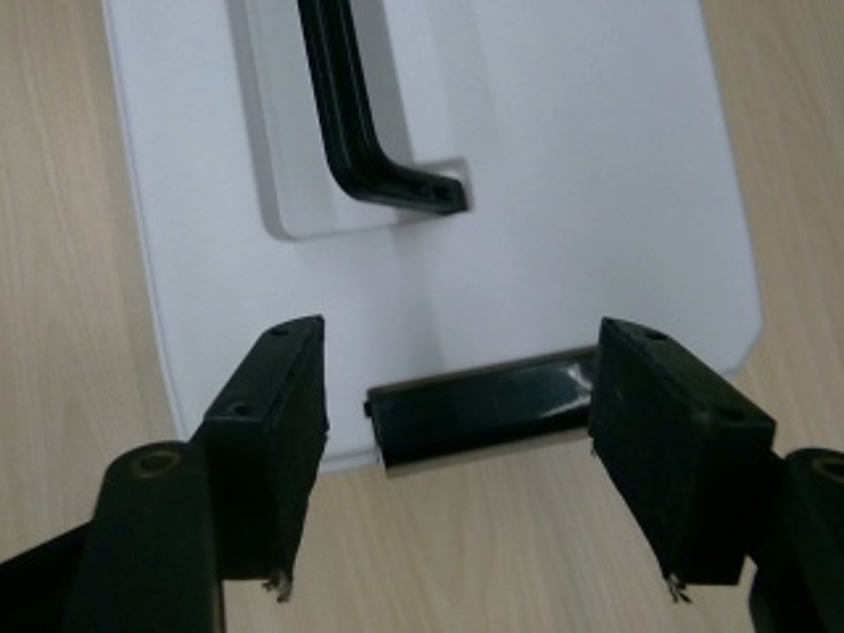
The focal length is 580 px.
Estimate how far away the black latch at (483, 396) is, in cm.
16.7
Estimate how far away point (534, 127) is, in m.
0.169
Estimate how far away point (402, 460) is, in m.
0.161
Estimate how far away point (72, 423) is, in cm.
28.9
